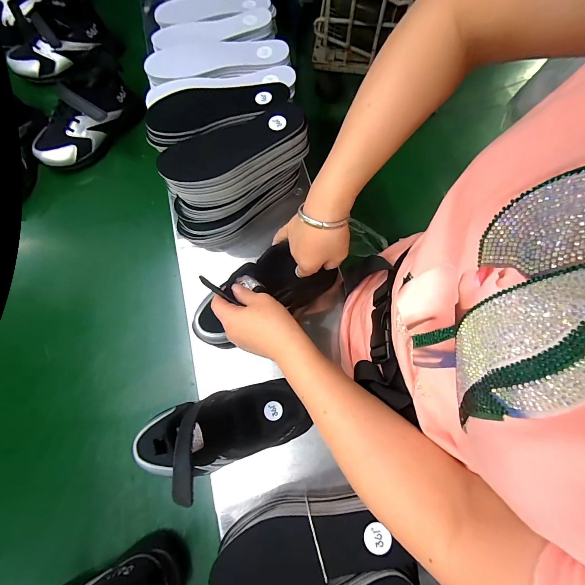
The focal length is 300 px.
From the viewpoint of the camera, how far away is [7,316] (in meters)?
0.44

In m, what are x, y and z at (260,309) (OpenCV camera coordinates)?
(-0.031, 0.016, 0.289)

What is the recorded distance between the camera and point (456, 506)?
0.19 metres

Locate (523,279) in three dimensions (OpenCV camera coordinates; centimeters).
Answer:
(11.6, -0.6, 15.0)

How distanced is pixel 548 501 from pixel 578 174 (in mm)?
141

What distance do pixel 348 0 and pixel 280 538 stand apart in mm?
1713

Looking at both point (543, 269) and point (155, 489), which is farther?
point (155, 489)

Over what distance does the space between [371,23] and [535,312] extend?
1.62 m

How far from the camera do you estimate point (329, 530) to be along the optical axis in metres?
0.30

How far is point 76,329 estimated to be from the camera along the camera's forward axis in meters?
0.46

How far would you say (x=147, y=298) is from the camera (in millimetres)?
488

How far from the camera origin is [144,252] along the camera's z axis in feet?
1.64

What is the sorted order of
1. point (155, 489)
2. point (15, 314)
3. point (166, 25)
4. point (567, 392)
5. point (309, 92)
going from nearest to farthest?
point (567, 392)
point (155, 489)
point (15, 314)
point (166, 25)
point (309, 92)

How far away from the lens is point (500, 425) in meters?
0.14

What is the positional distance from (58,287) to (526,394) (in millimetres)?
587

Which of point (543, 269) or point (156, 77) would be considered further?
point (156, 77)

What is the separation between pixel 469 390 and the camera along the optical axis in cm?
16.3

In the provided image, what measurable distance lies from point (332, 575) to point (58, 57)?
955 millimetres

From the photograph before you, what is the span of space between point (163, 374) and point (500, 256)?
44.0 cm

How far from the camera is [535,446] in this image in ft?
0.42

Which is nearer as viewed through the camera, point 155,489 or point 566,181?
point 566,181

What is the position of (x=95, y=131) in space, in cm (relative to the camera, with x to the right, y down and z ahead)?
(-35.3, -28.9, 53.3)

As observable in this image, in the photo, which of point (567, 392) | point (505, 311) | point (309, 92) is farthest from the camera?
point (309, 92)
